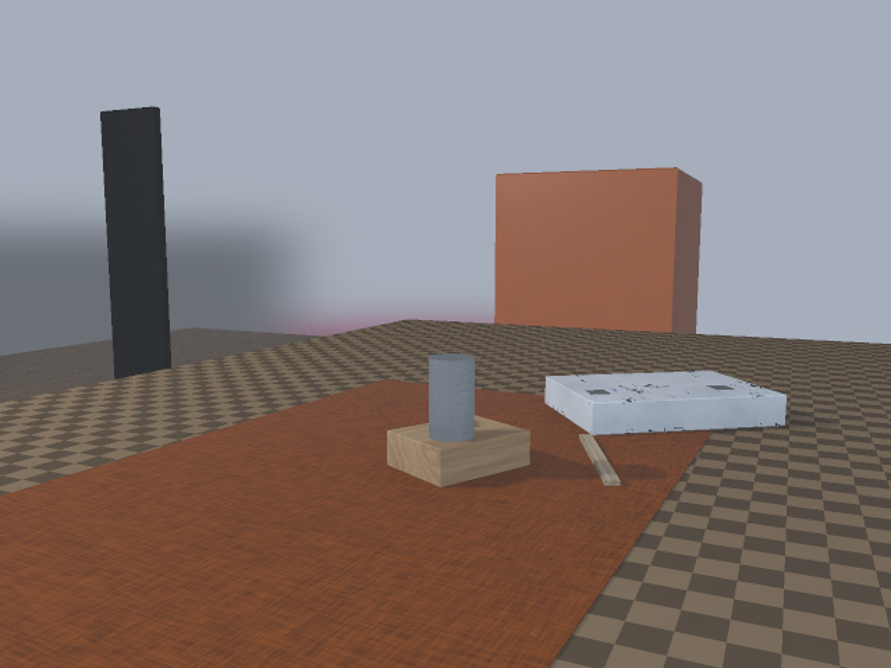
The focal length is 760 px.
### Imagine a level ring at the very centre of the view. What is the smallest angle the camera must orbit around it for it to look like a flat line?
7 deg

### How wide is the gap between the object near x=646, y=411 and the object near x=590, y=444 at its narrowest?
0.8 centimetres

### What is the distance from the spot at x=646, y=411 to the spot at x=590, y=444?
7.5 centimetres

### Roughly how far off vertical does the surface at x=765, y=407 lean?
0 deg

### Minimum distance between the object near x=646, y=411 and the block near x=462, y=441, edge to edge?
9.8 centimetres

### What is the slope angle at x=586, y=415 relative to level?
90 deg

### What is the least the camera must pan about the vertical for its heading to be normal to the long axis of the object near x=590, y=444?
88 deg

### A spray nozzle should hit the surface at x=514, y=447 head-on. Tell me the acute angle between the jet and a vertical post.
90 deg

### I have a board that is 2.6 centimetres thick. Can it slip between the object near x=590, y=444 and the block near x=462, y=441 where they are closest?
yep

